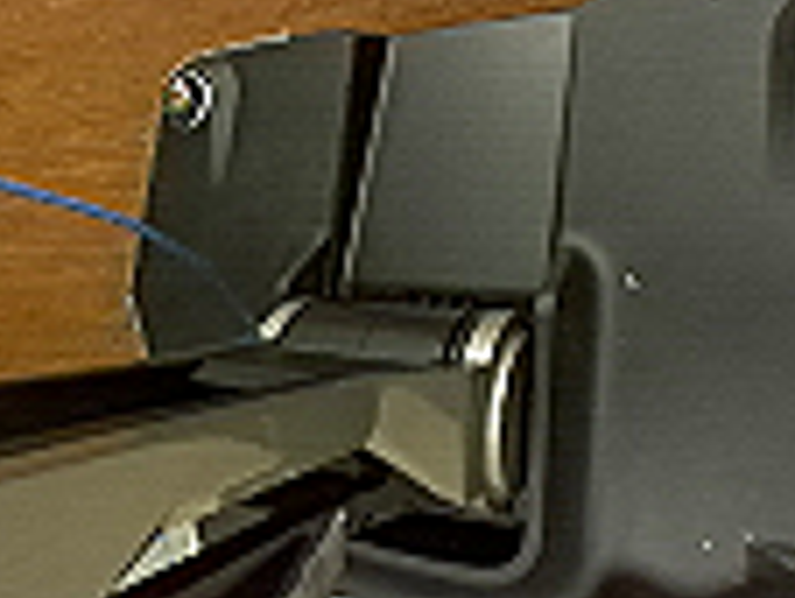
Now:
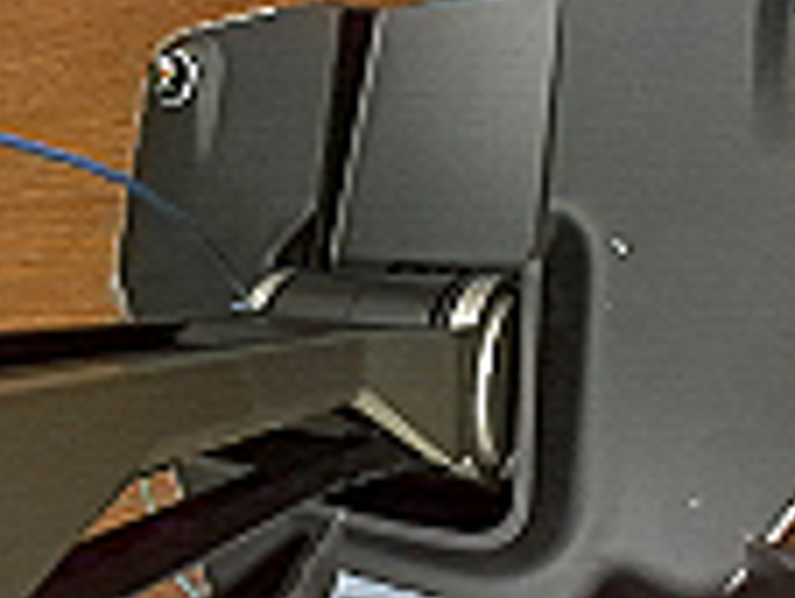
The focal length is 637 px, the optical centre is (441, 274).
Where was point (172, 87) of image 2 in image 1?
[185, 109]
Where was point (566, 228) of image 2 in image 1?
[579, 263]
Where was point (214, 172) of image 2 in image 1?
[228, 197]
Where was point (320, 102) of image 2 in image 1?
[333, 129]
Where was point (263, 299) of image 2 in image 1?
[278, 327]
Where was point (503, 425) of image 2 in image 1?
[516, 460]
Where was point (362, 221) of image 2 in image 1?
[375, 248]
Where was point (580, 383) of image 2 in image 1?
[592, 417]
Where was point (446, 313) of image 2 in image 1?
[460, 346]
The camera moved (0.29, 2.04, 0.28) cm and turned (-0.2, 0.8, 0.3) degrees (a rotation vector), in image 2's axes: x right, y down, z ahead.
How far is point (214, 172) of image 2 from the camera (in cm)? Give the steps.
Same point in image 1: (228, 197)
Lens distortion: small
With the camera's turn undone = (228, 197) rotated by (0.2, -0.8, -0.3) degrees = (218, 196)
Parallax in y = 196 - 172 = 24 px
Pixels from centre = 196 - 274 = -78 px
Depth = (focal length × move down - pixels from centre × move ahead) / parallax = (637 × 2.04 - (-78) × 0.28) / 24 = (1299.48 - (-21.84)) / 24 = 1321.32 / 24 = 55.1 cm
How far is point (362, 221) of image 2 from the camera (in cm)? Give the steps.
Same point in image 1: (375, 248)
Lens distortion: small
With the camera's turn undone = (375, 248) rotated by (0.2, -0.8, -0.3) degrees = (366, 246)
Parallax in y = 246 - 221 = 25 px
Pixels from centre = 246 - 274 = -28 px
Depth = (focal length × move down - pixels from centre × move ahead) / parallax = (637 × 2.04 - (-28) × 0.28) / 25 = (1299.48 - (-7.84)) / 25 = 1307.32 / 25 = 52.3 cm
